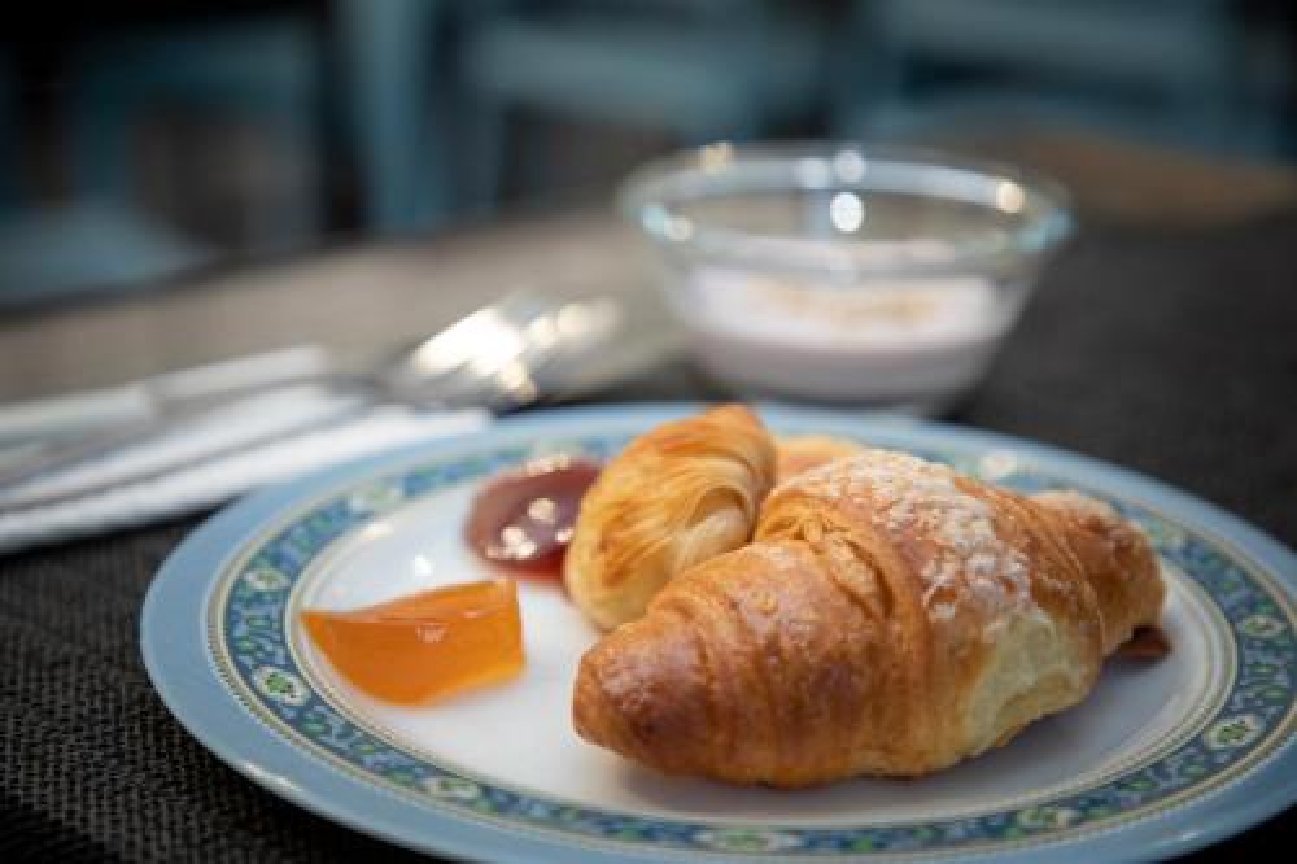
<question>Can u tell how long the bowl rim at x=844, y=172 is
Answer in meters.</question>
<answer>0.135 m</answer>
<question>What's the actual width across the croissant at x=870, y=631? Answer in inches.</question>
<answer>2.3 in</answer>
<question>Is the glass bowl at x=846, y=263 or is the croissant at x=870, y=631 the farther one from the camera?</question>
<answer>The glass bowl</answer>
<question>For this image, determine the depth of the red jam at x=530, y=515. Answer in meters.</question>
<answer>0.540 m</answer>
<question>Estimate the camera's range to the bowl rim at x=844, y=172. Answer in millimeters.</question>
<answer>760 mm</answer>
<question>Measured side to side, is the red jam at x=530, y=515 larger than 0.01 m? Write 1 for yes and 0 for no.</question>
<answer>1</answer>
